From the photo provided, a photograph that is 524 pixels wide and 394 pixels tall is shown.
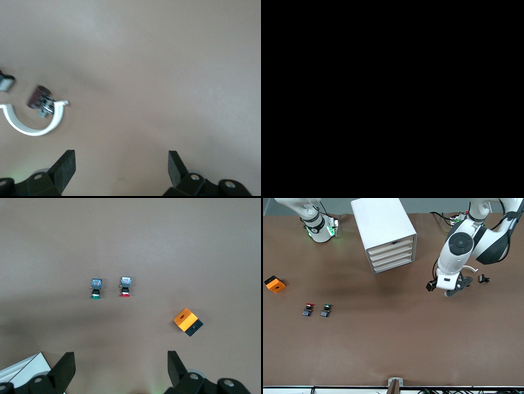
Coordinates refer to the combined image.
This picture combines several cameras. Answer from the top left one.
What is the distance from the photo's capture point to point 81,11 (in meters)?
0.393

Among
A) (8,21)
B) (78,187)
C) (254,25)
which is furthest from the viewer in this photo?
(78,187)

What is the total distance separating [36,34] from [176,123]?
0.438m

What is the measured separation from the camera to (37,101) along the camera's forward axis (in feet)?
1.369

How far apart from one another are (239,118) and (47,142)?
535 millimetres

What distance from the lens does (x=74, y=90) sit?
16.87 inches

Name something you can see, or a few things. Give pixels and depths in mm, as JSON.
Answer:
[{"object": "small dark cylinder", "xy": [39, 97], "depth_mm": 415}, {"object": "white clip", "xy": [34, 132], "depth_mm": 441}]

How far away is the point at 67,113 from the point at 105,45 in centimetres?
21.2

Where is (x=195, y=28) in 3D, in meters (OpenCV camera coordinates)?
(0.155, -0.171, 0.378)

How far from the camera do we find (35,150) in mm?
469

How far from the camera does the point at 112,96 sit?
16.63 inches

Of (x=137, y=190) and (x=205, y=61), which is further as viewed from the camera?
(x=137, y=190)

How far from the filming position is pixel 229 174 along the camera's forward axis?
431 mm

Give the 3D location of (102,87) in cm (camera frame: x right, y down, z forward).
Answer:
(-7.8, -3.3, 42.1)

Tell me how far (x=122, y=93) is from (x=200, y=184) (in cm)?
33.5

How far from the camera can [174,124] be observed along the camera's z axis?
421 millimetres

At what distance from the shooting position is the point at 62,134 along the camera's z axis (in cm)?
45.3
